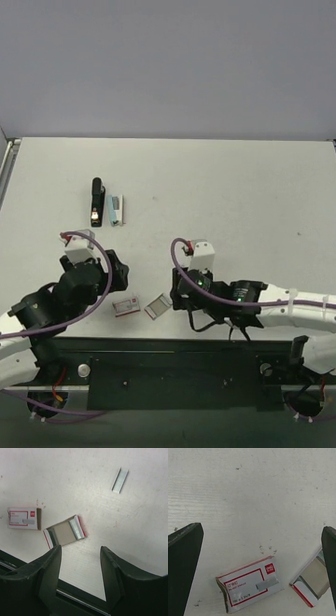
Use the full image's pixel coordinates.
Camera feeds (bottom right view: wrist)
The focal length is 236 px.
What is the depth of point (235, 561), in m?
0.262
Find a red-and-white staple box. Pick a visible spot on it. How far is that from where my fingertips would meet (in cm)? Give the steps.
Where the fingertips would meet: at (261, 531), depth ≈ 14.9 cm
Red-and-white staple box: at (249, 591), depth ≈ 25.0 cm
Ahead = object depth - fingertip depth = 25.0 - 14.9 = 10.1 cm
Right of the fingertips ≈ -1.6 cm
Down from the fingertips ≈ 7.7 cm
Distance = √(ahead² + right² + down²) = √(10.1² + (-1.6)² + 7.7²) = 12.8 cm
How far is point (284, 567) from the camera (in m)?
0.280
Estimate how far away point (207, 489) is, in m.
0.264
